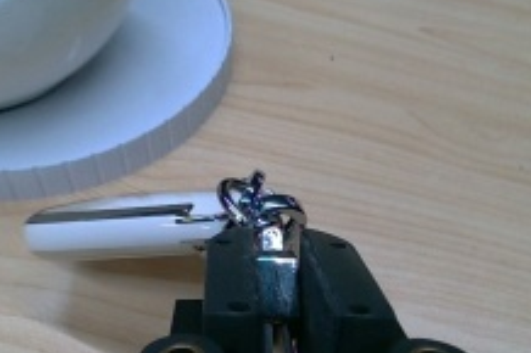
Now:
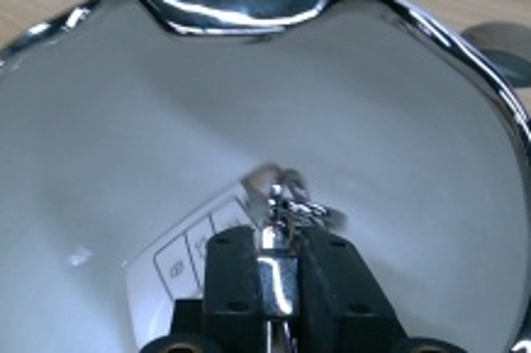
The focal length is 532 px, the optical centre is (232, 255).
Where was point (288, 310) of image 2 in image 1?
moved
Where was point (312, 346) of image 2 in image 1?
on the gripper
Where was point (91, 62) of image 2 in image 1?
out of view
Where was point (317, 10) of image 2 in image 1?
out of view
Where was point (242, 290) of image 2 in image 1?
on the gripper
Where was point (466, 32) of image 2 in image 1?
out of view
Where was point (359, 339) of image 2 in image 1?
on the gripper
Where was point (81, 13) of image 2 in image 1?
out of view
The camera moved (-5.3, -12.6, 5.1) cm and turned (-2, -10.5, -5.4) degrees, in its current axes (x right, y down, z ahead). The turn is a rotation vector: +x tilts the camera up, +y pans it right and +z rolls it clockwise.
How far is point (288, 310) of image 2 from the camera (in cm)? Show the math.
In image 1: it moved, so can't triangulate
Depth by eye ~ 10.2 cm
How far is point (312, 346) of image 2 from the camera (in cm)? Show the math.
In image 1: it moves with the camera, so can't triangulate
Depth by eye ~ 8.9 cm
